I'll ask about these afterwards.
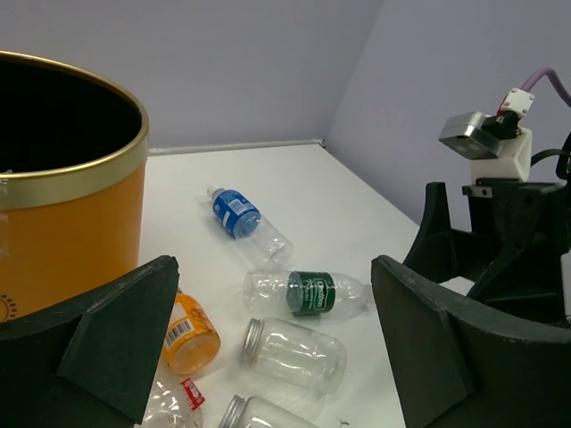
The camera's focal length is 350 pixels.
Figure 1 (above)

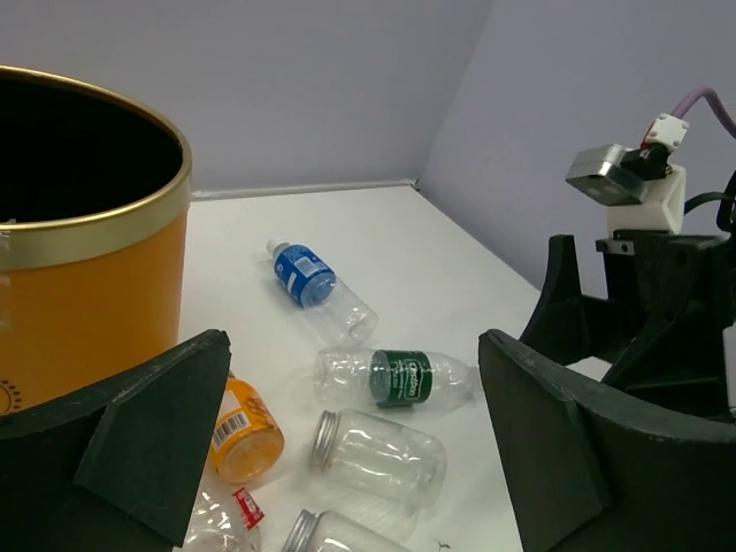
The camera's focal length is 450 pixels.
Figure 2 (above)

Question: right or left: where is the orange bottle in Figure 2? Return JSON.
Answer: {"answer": "left"}

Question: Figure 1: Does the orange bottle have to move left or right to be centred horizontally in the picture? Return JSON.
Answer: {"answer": "right"}

